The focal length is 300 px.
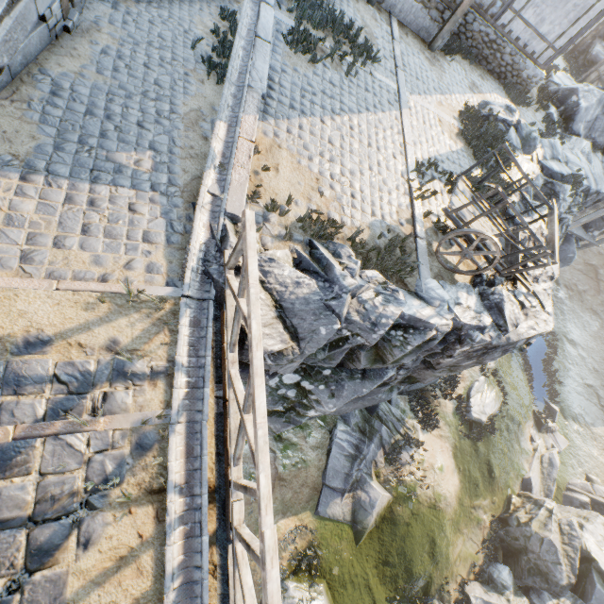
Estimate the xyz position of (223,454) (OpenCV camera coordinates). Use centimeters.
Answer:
(-92, 179, 354)

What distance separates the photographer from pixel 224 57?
7637 millimetres

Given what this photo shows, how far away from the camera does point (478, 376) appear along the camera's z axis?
17672 mm

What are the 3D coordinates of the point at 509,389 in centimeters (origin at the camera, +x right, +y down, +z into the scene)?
(1320, 556, 1925)

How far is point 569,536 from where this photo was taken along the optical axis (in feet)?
48.2

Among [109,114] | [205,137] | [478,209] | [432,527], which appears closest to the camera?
[109,114]

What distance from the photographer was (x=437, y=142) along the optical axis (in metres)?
8.59

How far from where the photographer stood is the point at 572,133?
13656 millimetres

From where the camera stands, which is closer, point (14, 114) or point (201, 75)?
point (14, 114)

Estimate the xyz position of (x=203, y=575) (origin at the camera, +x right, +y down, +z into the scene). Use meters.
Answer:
(-0.99, 2.75, 3.04)

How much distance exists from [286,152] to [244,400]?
188 inches

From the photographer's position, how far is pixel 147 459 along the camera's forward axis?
3.22 m

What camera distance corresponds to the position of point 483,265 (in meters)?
7.25

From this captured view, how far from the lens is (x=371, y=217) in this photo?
625 cm

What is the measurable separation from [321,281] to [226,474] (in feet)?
9.73

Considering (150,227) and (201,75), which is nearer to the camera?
(150,227)

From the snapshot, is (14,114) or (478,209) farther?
(478,209)

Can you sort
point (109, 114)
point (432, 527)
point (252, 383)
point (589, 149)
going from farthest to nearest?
point (589, 149), point (432, 527), point (109, 114), point (252, 383)

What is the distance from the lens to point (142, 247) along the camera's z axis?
412 centimetres

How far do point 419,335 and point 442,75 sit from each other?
9.86 m

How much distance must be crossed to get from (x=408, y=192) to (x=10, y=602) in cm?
846

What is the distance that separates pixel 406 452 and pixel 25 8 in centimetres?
1614

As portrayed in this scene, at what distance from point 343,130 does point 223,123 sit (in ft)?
9.48
